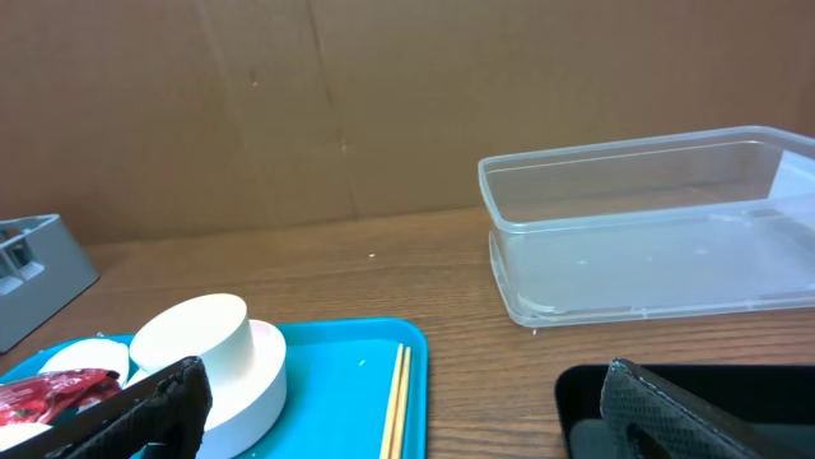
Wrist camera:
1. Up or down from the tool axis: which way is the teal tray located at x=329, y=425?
down
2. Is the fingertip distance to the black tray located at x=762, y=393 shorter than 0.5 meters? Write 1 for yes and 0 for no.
1
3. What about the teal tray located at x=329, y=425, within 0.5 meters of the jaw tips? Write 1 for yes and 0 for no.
1
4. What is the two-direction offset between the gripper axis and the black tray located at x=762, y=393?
right: 0.217 meters, down: 0.123 meters
